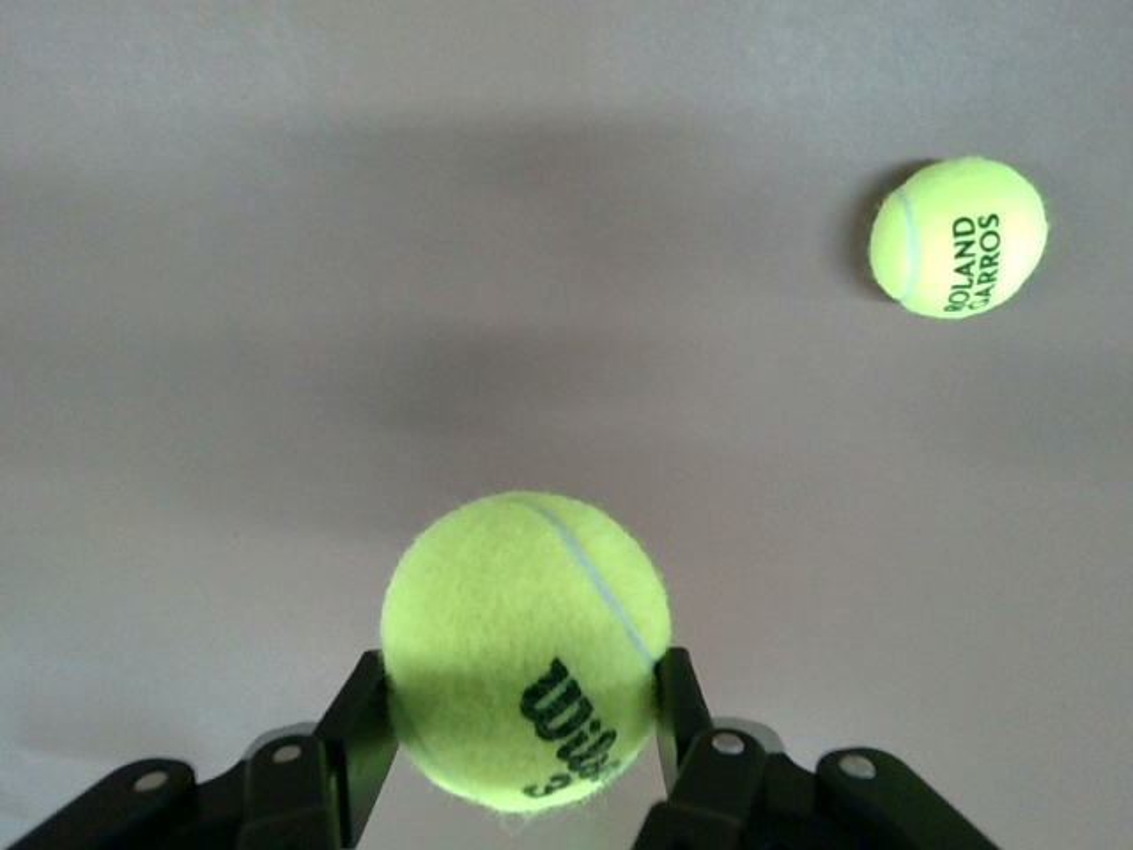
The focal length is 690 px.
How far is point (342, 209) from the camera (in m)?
0.375
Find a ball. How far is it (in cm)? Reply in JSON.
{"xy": [528, 645], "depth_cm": 12.1}
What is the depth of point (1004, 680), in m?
0.433
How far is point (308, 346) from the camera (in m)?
0.415
